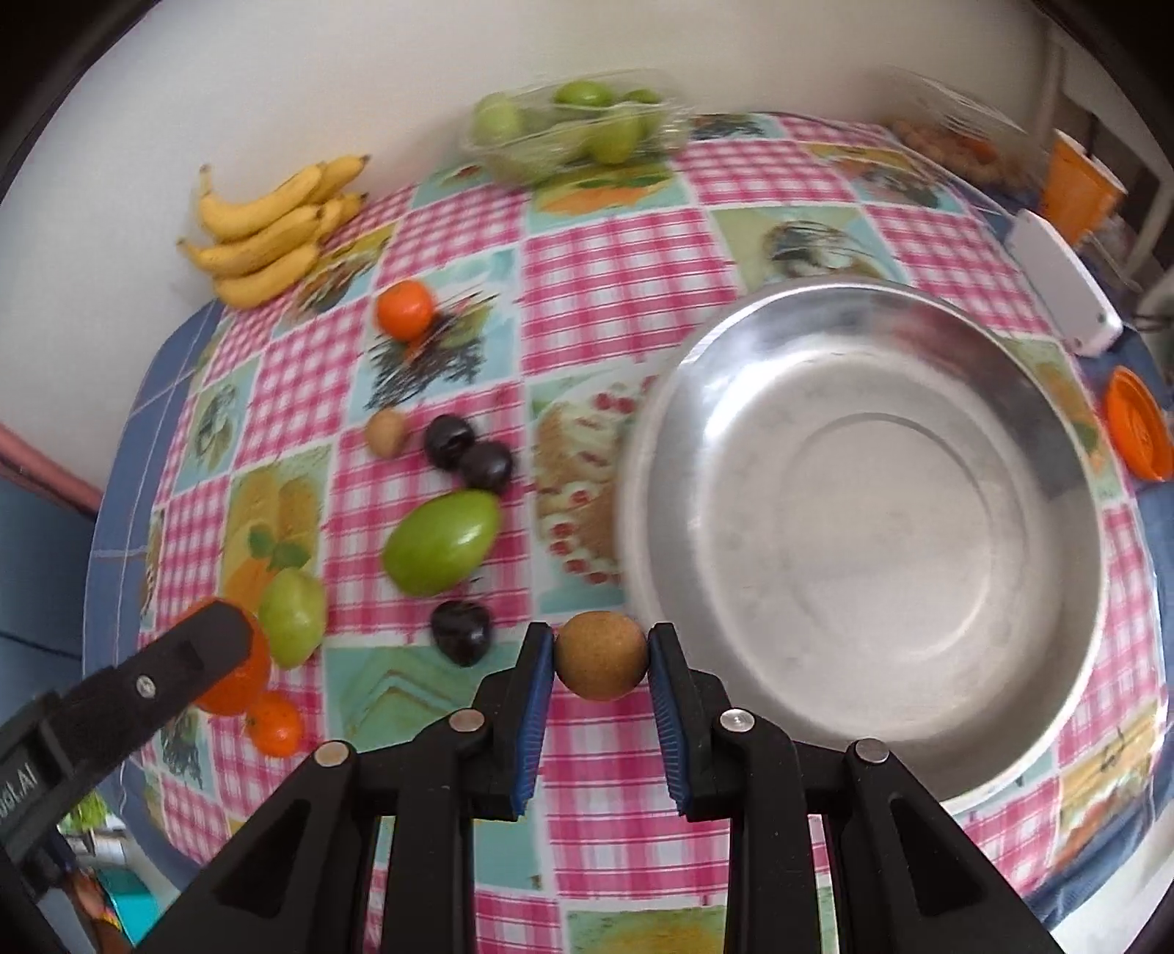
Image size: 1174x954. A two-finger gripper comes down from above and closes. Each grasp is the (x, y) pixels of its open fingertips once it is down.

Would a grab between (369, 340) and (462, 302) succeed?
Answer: Yes

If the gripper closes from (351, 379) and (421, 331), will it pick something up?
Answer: No

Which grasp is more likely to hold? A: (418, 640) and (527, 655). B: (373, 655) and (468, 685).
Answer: A

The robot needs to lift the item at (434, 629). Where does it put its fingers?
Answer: [[437, 664], [509, 598]]

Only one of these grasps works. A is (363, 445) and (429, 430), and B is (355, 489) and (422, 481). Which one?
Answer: A

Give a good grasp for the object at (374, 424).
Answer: [[368, 476], [423, 405]]

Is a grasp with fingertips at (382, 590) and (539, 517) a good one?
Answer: Yes

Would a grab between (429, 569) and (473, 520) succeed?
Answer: No

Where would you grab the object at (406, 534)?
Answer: [[384, 589], [529, 497]]

